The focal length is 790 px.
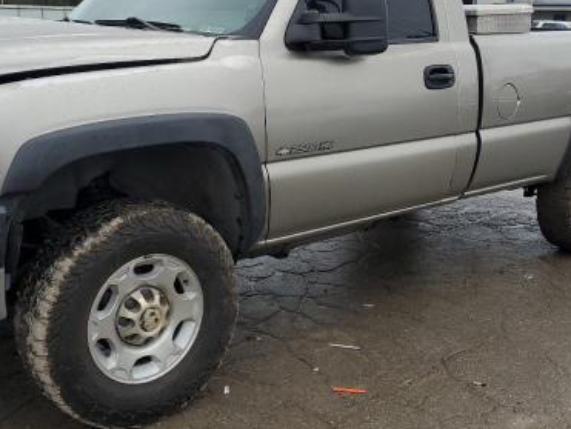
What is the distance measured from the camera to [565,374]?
3.66 metres

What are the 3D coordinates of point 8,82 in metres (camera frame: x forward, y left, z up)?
(2.62, 0.94, 0.45)

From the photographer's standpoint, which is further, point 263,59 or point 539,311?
point 539,311

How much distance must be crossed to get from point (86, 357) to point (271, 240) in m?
1.03

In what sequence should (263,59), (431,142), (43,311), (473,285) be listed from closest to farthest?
(43,311) → (263,59) → (431,142) → (473,285)

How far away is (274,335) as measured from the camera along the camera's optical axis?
3.99 meters

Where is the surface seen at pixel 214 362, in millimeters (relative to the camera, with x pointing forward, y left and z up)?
(3214, 290, -601)

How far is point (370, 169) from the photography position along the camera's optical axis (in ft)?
12.2

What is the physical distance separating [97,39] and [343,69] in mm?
1153

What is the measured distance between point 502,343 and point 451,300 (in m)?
0.60

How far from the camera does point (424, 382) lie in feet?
11.6

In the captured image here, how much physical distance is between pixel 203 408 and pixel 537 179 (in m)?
2.69

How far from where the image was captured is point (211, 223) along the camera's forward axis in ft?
11.2

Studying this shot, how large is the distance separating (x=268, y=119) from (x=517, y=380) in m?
1.62

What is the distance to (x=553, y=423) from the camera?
322cm

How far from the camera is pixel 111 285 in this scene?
2889 millimetres

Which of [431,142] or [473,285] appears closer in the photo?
[431,142]

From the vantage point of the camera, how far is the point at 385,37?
3551mm

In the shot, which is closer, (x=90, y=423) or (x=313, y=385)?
(x=90, y=423)

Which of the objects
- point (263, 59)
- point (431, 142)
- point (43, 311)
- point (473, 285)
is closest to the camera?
point (43, 311)

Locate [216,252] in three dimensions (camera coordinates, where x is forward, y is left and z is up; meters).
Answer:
(3.12, 0.28, -0.15)

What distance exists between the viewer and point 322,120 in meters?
3.45

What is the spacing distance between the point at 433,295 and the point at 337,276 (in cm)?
62
